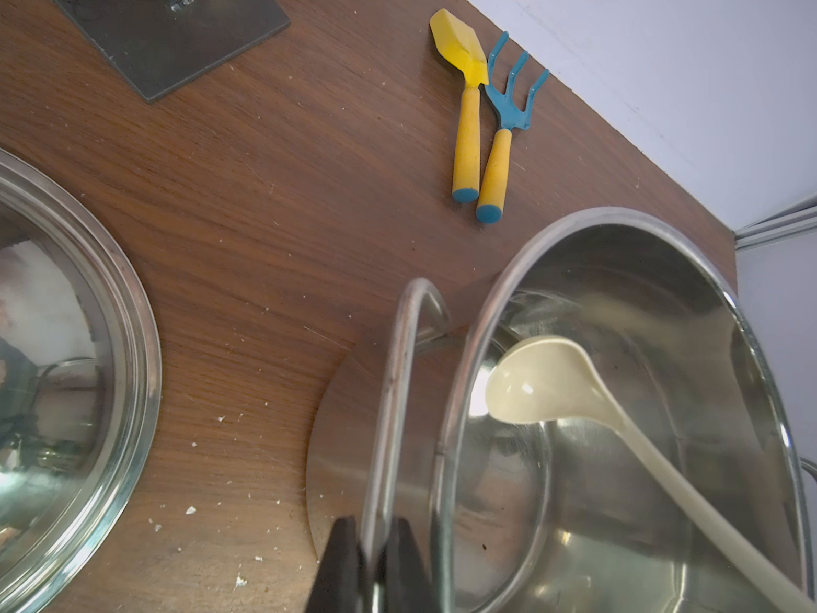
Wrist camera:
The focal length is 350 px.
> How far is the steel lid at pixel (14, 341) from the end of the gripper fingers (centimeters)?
Estimated at 22.5 centimeters.
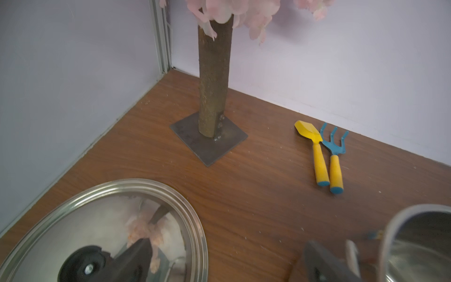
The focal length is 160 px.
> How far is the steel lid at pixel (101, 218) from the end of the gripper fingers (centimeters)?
Estimated at 25.5 centimeters.
